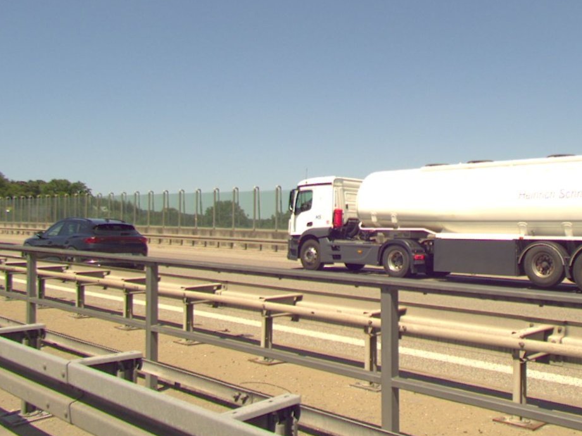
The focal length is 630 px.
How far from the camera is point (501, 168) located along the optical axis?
53.6 feet

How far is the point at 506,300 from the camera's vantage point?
12.9 metres

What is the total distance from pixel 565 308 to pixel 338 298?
176 inches

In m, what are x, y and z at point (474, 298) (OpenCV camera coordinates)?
(3.92, 1.69, 13.12)

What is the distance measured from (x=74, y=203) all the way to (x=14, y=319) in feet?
159

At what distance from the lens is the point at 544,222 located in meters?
14.9

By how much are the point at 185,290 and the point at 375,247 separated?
38.8ft

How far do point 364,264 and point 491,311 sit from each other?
829cm

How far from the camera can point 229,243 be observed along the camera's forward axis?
36.8m

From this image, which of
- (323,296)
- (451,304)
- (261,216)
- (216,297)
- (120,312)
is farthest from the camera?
(261,216)

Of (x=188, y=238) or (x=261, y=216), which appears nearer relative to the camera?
(x=188, y=238)

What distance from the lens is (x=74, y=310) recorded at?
33.0 feet

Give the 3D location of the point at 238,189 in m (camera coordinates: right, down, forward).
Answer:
(-3.07, -1.68, 38.77)

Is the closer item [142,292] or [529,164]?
[142,292]

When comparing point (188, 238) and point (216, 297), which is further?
point (188, 238)

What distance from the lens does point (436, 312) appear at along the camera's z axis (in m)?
10.7

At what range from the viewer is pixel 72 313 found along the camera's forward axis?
9.71 metres

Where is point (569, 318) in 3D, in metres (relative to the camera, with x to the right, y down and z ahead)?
(4.68, 1.65, 10.18)

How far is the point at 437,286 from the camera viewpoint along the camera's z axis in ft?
53.1

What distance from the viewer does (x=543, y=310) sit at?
11177mm

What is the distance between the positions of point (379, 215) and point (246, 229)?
779 inches

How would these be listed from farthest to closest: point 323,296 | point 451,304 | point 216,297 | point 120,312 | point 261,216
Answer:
point 261,216, point 323,296, point 451,304, point 120,312, point 216,297

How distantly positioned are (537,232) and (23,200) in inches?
2306
